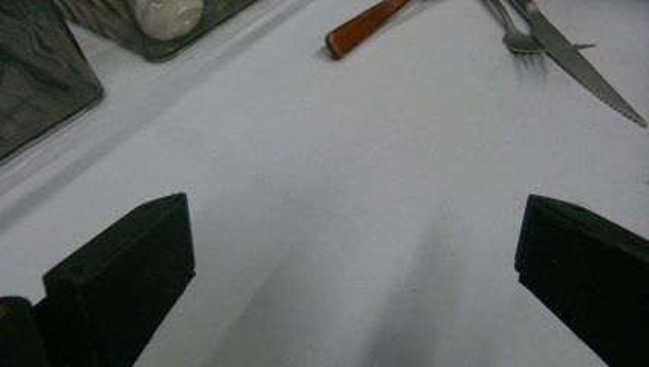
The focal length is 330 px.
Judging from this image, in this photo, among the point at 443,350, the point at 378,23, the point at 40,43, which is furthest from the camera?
the point at 378,23

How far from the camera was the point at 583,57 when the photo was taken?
229 mm

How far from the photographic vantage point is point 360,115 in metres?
0.182

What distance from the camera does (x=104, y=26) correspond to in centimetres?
19.4

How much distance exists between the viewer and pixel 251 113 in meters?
0.177

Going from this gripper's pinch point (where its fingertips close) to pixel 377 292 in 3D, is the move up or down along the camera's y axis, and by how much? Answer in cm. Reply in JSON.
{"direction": "down", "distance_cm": 3.4}

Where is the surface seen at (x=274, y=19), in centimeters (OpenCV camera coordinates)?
(-3.5, -11.6, 23.2)

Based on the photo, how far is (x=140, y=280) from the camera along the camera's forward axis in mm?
64

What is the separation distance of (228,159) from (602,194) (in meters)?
0.184

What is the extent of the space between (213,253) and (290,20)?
0.573 feet

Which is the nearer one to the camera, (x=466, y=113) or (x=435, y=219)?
(x=435, y=219)

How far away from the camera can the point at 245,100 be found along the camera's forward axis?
18.3 cm

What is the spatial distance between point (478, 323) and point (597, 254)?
6.9 centimetres

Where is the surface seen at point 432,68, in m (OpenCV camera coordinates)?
(0.069, -0.074, 0.212)

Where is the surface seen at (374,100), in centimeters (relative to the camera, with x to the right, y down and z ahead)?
(2.8, -4.8, 19.0)

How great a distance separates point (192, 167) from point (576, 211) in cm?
14.4

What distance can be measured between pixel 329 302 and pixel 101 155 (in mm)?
125

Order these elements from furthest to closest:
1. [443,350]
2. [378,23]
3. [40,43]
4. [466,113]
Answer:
[378,23] > [466,113] > [40,43] > [443,350]

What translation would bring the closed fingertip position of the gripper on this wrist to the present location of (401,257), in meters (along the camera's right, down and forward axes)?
(0.022, 0.023, 0.023)

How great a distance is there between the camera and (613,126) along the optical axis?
192 millimetres

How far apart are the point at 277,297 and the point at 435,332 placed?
59 mm

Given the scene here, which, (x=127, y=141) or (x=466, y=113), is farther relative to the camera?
(x=466, y=113)

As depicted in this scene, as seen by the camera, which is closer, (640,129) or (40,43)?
(40,43)

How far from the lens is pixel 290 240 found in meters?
0.137

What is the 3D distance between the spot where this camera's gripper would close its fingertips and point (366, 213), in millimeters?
35

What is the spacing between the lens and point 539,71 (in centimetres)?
21.8

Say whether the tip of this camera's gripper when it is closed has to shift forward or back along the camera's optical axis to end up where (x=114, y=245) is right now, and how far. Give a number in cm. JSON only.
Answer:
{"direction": "back", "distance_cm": 5.3}
